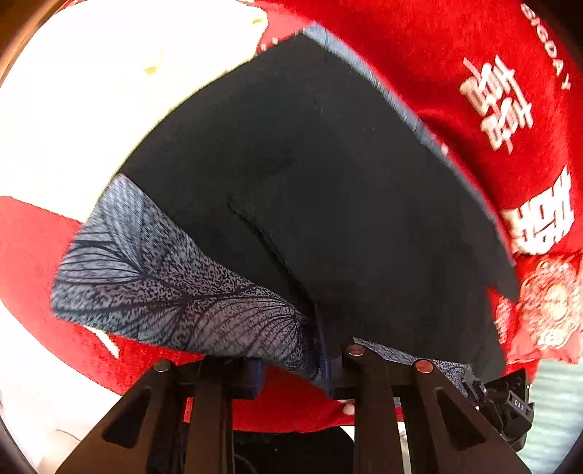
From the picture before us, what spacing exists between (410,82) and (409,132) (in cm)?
14.0

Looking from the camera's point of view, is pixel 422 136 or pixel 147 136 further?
pixel 422 136

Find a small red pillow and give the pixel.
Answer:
(550, 306)

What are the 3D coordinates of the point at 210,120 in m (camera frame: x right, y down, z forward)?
(-0.057, -0.088, 0.131)

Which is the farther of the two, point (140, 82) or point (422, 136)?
point (422, 136)

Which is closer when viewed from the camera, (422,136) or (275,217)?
(275,217)

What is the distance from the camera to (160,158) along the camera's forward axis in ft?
0.385

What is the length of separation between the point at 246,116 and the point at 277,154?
0.127 feet

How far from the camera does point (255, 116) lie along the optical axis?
145mm

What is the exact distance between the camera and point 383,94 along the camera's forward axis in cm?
22.8

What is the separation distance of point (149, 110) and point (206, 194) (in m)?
0.097

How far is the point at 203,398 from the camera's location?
55 millimetres

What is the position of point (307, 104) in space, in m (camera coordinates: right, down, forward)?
(0.013, -0.123, 0.167)

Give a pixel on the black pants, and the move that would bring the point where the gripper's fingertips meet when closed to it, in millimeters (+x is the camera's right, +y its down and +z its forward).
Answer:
(328, 182), offset (28, -82, 34)

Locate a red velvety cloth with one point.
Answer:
(456, 55)

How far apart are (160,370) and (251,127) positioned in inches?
6.10

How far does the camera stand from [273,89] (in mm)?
157

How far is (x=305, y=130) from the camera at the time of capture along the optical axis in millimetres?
162

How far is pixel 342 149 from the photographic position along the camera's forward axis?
17.5 centimetres

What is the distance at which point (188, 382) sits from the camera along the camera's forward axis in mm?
64
